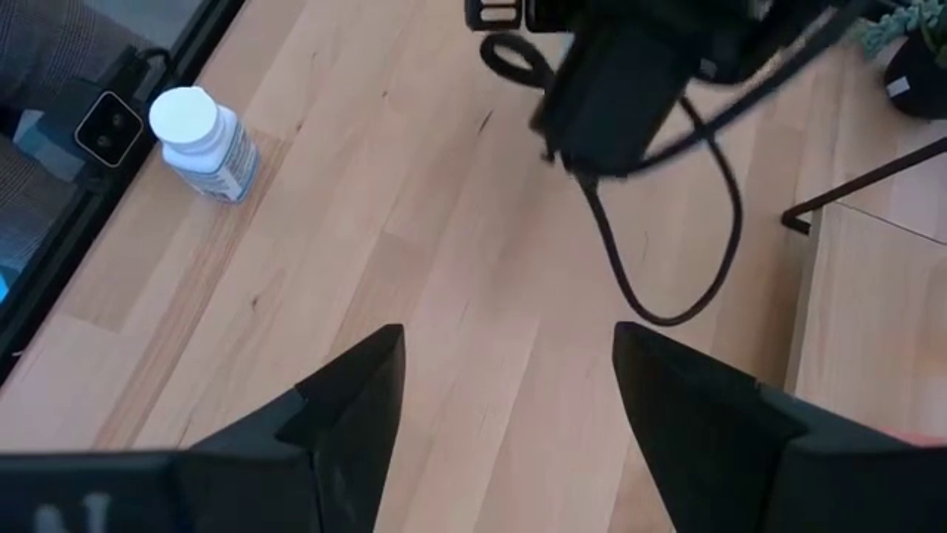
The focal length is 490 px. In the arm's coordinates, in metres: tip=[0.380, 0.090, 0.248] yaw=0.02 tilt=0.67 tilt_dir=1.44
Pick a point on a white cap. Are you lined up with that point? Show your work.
White cap: pixel (182, 116)
Going straight down, the gripper lands at: (445, 396)
Error right in the picture: about -0.172 m
Error up in the picture: about 0.163 m
Picture right, in the arm's axes = (cos(yaw), sin(yaw)) = (cos(0.02), sin(0.02)) = (1.000, 0.020)
Picture up, in the arm's axes = (-sin(yaw), cos(yaw)) = (-0.020, 1.000)
Move = error right * picture right + error up * picture up = -0.172 * (1.000, 0.020) + 0.163 * (-0.020, 1.000) = (-0.175, 0.160) m
New position = tip + move = (0.380, 0.090) + (-0.175, 0.160) = (0.205, 0.250) m
Length of the move = sqrt((-0.175)^2 + 0.160^2) = 0.237 m
Lined up (within 0.02 m)? 0.237 >= 0.02, so no
